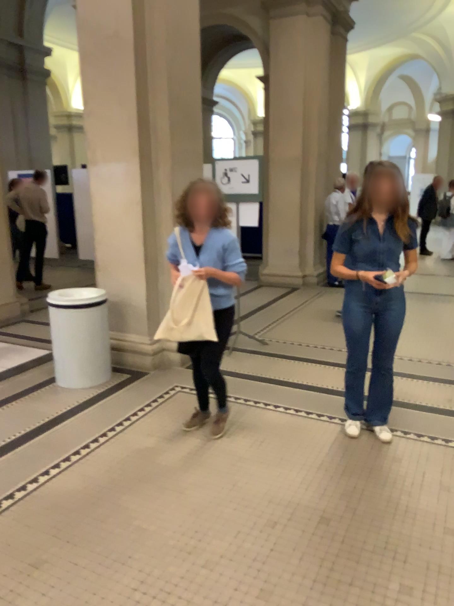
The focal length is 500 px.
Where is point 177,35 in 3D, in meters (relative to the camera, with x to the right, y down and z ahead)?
(-0.41, -2.13, 4.00)

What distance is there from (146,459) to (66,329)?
1441 millimetres

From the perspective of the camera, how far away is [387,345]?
9.96 ft

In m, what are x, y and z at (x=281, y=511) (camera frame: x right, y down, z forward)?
(0.26, 1.01, 2.40)

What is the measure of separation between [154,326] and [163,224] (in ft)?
2.83

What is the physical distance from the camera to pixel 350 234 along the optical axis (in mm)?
2924

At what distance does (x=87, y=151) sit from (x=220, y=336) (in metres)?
2.28

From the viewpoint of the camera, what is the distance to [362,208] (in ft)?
9.45

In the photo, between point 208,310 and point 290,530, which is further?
point 208,310

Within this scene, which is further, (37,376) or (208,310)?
(37,376)

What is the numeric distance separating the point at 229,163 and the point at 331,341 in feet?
6.44

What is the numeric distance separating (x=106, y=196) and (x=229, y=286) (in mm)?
1862

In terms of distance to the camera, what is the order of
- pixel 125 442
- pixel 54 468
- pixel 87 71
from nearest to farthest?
pixel 54 468 → pixel 125 442 → pixel 87 71

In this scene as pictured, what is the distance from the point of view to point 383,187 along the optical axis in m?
2.74

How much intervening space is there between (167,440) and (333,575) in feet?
4.49

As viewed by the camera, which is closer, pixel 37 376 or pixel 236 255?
pixel 236 255

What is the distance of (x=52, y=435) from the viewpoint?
10.4ft

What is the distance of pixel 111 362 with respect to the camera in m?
4.37

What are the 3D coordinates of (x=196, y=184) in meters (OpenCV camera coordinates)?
(-0.18, -0.65, 2.80)

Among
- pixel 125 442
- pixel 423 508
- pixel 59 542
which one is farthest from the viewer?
pixel 125 442

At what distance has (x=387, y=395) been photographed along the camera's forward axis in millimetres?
3154

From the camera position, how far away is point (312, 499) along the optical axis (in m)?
2.49

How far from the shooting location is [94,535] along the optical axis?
2262 millimetres
